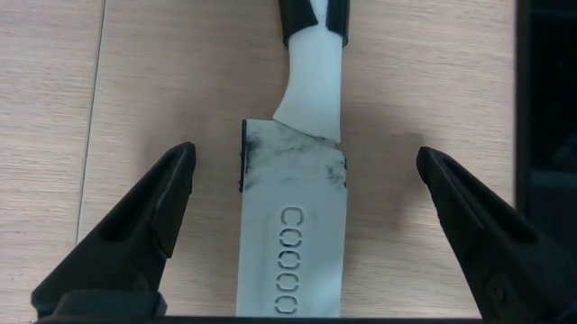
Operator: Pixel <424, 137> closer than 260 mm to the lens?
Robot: yes
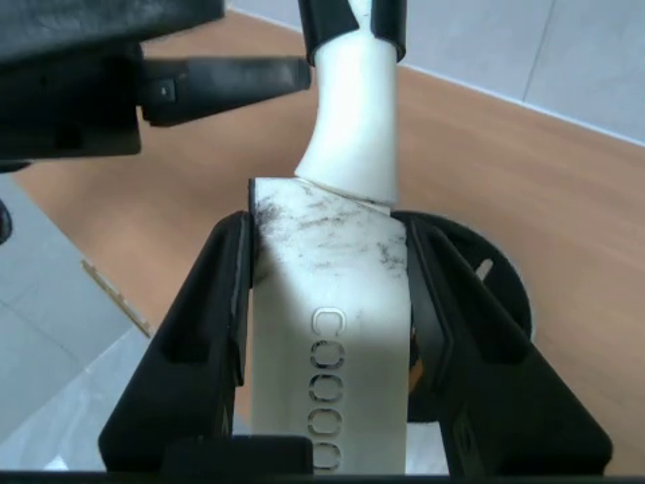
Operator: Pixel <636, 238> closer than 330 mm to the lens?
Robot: no
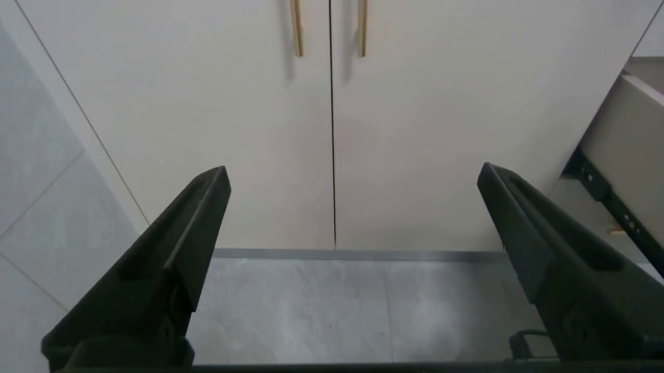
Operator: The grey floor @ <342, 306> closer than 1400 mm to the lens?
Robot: yes
